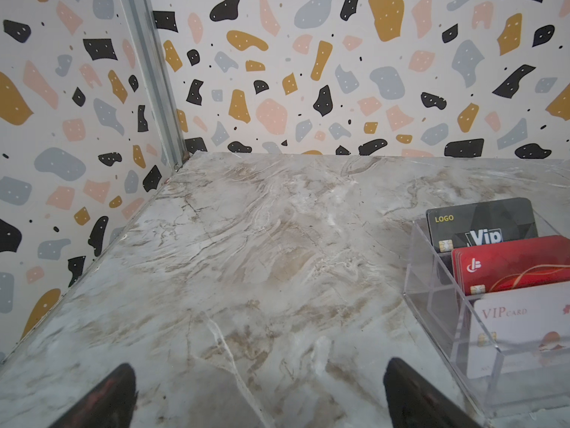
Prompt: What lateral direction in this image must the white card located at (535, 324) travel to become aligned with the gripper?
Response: left

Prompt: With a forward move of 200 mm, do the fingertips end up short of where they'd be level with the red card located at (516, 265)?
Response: no

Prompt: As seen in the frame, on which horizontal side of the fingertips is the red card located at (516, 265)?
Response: right

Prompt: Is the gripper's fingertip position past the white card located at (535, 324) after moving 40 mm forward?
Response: no

